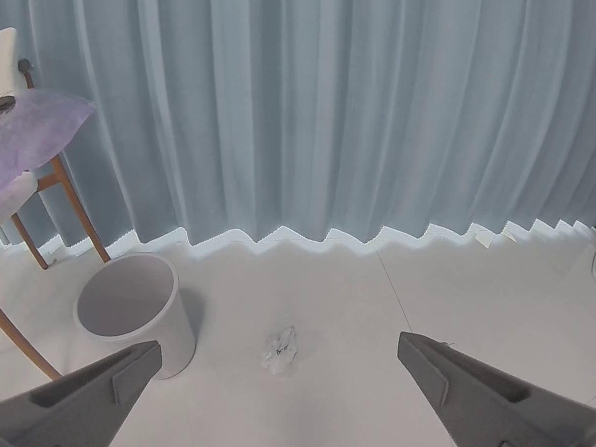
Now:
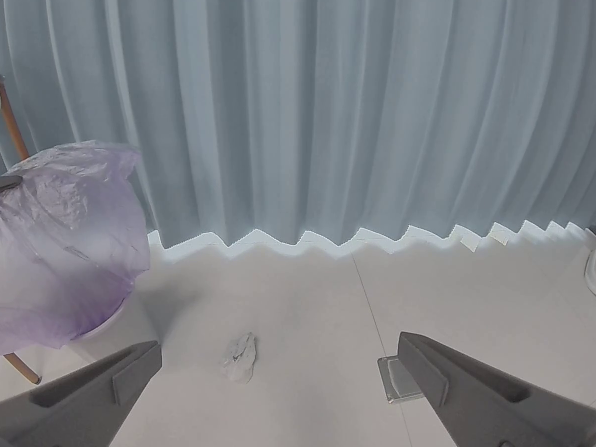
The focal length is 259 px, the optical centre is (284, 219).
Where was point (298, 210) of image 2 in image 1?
[328, 208]
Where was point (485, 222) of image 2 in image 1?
[499, 220]
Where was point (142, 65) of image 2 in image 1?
[180, 59]
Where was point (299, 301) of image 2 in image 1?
[331, 296]
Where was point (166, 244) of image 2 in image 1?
[192, 241]
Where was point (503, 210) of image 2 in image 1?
[516, 209]
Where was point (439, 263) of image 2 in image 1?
[458, 259]
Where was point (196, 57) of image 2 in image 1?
[236, 54]
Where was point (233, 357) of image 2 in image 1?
[276, 350]
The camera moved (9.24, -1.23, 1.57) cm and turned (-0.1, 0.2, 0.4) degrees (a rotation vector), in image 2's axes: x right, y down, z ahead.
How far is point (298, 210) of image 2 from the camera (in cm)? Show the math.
Match in image 1: (328, 208)
Lens distortion: small
With the camera's turn undone = (328, 208) rotated by (0.1, -0.2, -0.4) degrees = (327, 207)
Disparity in x = 327 - 298 = 29 px
Pixels from centre = 327 - 284 = 43 px
Depth = (focal length * move right - pixels from centre * move ahead) / disparity = (259 * 9.24 - 43 * 1.57) / 29 = (2393.16 - 67.51) / 29 = 2325.65 / 29 = 80.2 cm
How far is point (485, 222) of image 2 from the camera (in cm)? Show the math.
Match in image 1: (499, 220)
Lens distortion: too large to triangulate
Estimated depth ≈ 84.4 cm
